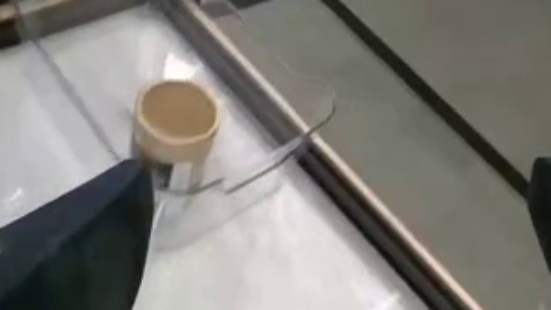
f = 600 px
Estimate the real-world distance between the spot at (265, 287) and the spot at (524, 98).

6ft.

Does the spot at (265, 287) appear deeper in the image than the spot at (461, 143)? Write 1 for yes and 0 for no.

0

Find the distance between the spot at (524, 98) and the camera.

7ft.

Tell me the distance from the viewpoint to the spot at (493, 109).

7ft.

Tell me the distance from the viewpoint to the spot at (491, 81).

7ft.

